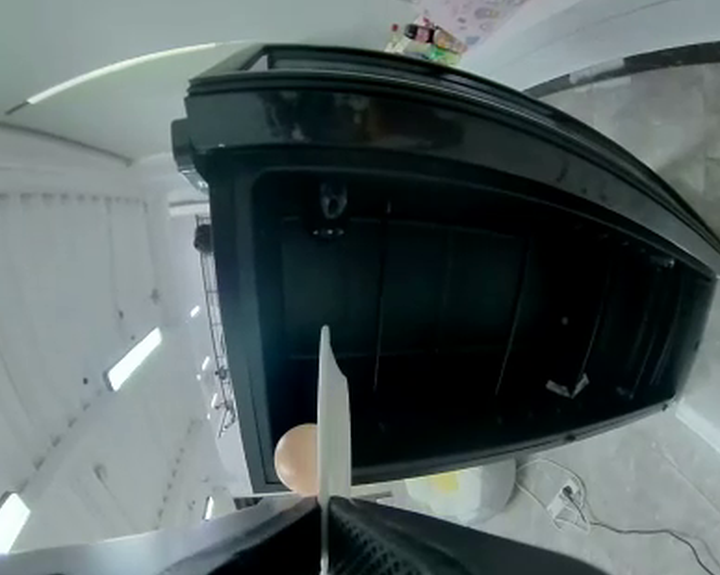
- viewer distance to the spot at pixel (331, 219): 31.6 centimeters.
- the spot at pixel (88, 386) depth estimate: 182.1 centimeters.
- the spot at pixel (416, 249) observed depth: 62.0 centimeters.
